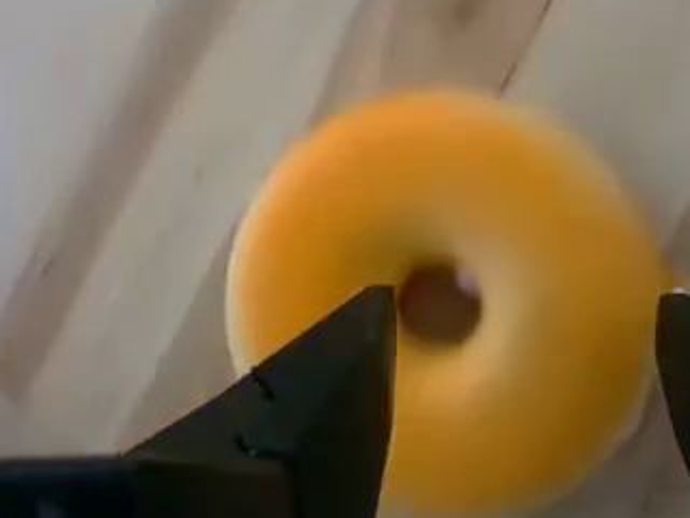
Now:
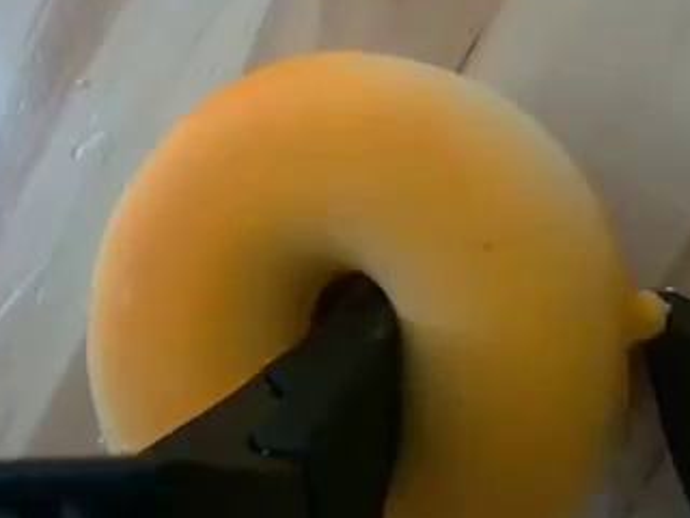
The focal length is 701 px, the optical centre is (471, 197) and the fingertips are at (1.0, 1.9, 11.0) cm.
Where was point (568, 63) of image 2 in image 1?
[584, 86]
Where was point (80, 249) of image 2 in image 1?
[175, 249]
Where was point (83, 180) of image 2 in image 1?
[180, 193]
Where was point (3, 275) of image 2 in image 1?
[105, 275]
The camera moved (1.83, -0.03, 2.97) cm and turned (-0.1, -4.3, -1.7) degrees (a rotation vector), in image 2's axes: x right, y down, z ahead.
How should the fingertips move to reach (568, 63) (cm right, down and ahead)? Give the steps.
Match in image 1: (584, 86)
Lens distortion: small
Corrected for the turn = (584, 86) rotated by (0.1, 4.3, 1.7) degrees = (642, 87)
Parallax in x = 642 - 568 = 74 px
Pixels from centre = 642 - 471 = 171 px
Depth = (focal length · move right - pixels from centre · move ahead) / parallax = (701 · 1.83 - 171 · 2.97) / 74 = (1282.83 - 507.87) / 74 = 774.96 / 74 = 10.5 cm
Right of the camera = (x - centre x) · depth / focal length = (568 - 471) · 10.5 / 701 = 1.5 cm
Down from the camera = (y - centre y) · depth / focal length = (63 - 197) · 10.5 / 701 = -2.0 cm
Offset = (right, down, depth) - fingertips = (1.5, -2.0, 10.5) - (1.0, 1.9, 11.0) = (0.5, -3.9, -0.5) cm
Is that point where the fingertips would close? no
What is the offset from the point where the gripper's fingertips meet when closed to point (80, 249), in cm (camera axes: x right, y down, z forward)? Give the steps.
Match in image 1: (175, 249)
Lens distortion: small
Corrected for the turn = (175, 249) rotated by (0.1, 4.3, 1.7) degrees = (234, 239)
Parallax in x = 234 - 80 = 154 px
Pixels from centre = 234 - 471 = -237 px
Depth = (focal length · move right - pixels from centre · move ahead) / parallax = (701 · 1.83 - (-237) · 2.97) / 154 = (1282.83 - (-703.89)) / 154 = 1986.72 / 154 = 12.9 cm
Right of the camera = (x - centre x) · depth / focal length = (80 - 471) · 12.9 / 701 = -7.2 cm
Down from the camera = (y - centre y) · depth / focal length = (249 - 197) · 12.9 / 701 = 1.0 cm
Offset = (right, down, depth) - fingertips = (-7.2, 1.0, 12.9) - (1.0, 1.9, 11.0) = (-8.2, -0.9, 1.9) cm
Is that point where the fingertips would close? no
